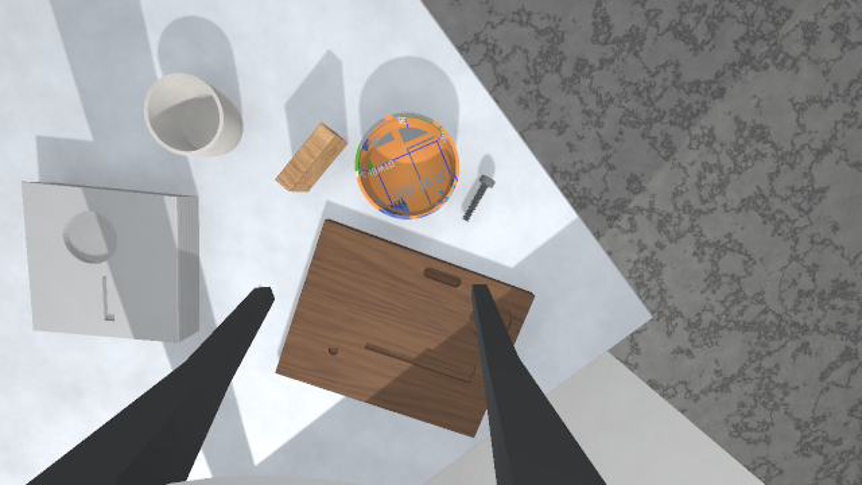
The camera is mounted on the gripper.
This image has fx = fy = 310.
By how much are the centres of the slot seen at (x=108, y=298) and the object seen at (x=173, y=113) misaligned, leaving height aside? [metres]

0.185 m.

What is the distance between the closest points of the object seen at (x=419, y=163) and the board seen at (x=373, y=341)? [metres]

0.028 m.

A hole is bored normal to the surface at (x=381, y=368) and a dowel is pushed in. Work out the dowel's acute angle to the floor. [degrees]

90 deg.

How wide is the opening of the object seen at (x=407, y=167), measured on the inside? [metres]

0.084 m.

